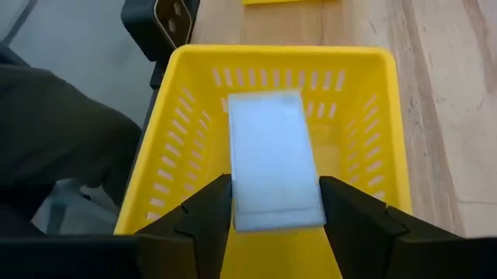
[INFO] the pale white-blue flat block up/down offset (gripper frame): up 0.014 m
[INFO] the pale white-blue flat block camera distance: 0.101 m
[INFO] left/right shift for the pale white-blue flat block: left 0.002 m
